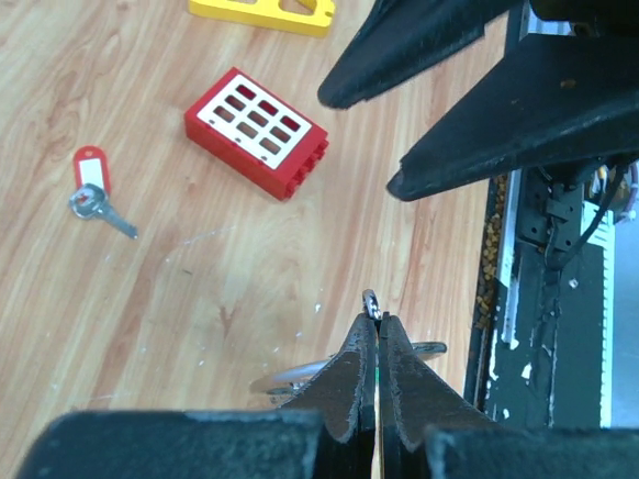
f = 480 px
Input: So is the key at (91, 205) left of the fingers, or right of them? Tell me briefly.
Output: Going by the photo, left.
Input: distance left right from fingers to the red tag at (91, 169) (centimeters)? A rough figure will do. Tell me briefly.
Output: Maybe 22 cm to the left.
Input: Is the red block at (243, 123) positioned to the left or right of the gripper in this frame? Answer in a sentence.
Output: For the red block at (243, 123), it's left.
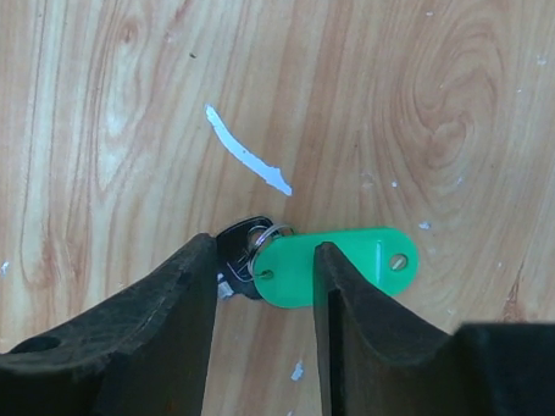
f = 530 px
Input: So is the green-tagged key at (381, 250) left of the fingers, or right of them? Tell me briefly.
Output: Going by the photo, right.
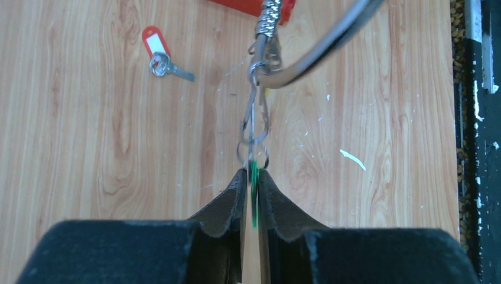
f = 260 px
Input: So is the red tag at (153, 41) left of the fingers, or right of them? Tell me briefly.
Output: Going by the photo, left.
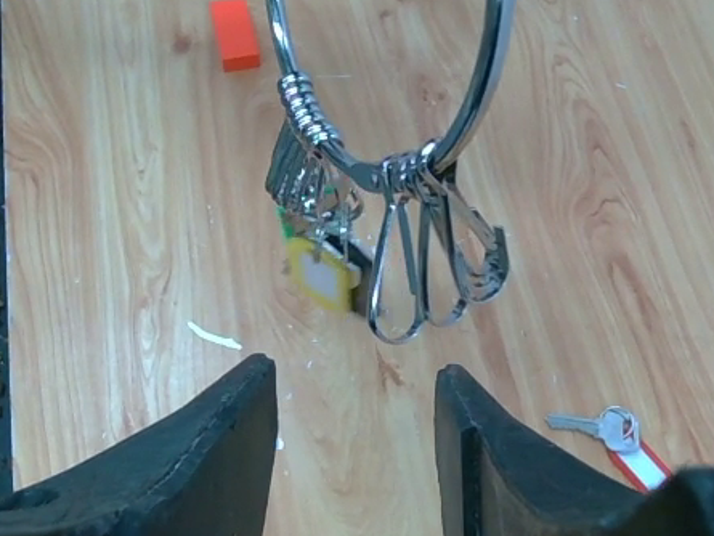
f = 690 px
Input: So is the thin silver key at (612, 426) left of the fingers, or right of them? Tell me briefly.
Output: Going by the photo, right.
